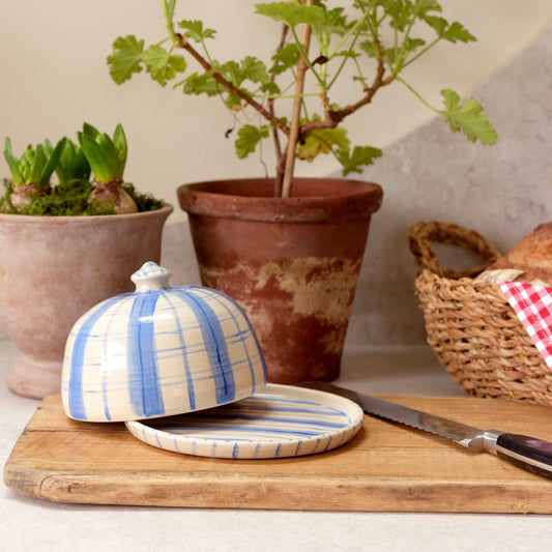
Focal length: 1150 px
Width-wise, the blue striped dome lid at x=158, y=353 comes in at 122 mm.
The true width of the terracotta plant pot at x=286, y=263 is 168 mm.
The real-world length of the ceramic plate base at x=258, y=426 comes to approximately 147 mm.
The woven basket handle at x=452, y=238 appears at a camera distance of 1020 mm.
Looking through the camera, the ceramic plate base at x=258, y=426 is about 750 mm away.
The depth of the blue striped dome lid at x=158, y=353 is 717 mm.
